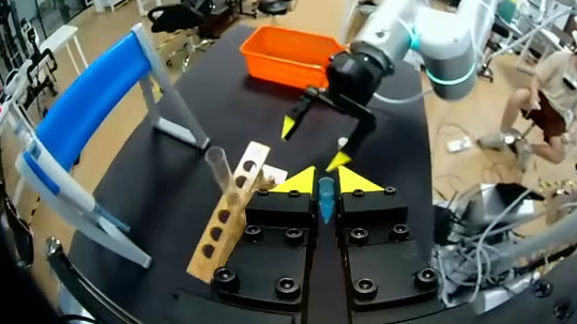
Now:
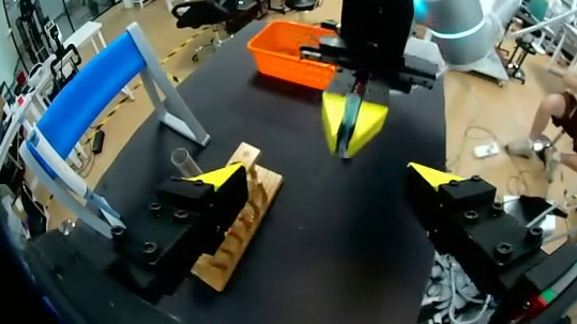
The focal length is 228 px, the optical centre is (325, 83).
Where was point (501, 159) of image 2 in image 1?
[474, 153]
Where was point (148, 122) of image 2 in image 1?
[140, 128]
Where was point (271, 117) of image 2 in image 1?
[267, 117]
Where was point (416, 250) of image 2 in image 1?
[416, 229]
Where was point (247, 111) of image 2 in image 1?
[243, 113]
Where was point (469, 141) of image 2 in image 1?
[442, 137]
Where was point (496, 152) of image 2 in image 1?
[468, 146]
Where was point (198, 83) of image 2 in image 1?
[189, 88]
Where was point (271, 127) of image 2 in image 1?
[268, 127]
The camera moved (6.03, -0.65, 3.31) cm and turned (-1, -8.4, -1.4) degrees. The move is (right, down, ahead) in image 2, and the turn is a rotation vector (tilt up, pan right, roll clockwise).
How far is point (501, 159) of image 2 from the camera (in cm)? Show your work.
Match in image 1: (474, 153)
Lens distortion: too large to triangulate
Estimated depth ≈ 122.0 cm
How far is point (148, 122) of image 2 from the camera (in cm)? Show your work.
Match in image 1: (140, 128)
Lens distortion: too large to triangulate
Estimated depth ≈ 44.0 cm
